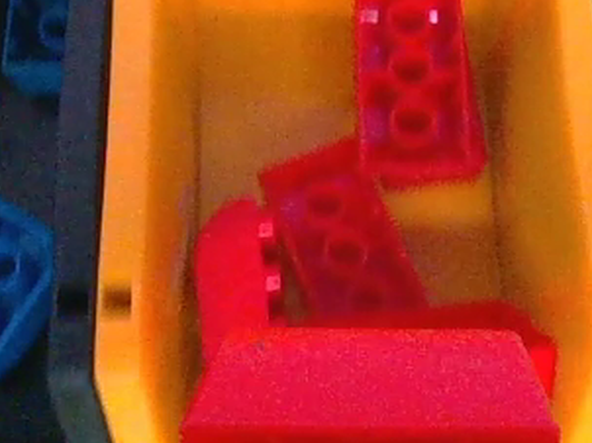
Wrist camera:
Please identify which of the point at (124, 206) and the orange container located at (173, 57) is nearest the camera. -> The point at (124, 206), by the look of it.
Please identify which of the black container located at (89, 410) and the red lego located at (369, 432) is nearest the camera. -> The red lego, by the look of it.
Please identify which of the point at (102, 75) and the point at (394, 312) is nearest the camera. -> The point at (102, 75), by the look of it.
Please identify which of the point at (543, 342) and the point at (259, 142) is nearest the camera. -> The point at (543, 342), by the look of it.
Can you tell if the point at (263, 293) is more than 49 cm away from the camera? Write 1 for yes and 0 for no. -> 0
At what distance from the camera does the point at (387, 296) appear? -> Around 22.6 cm.
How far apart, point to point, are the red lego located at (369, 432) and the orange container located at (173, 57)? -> Estimated: 17.0 cm.
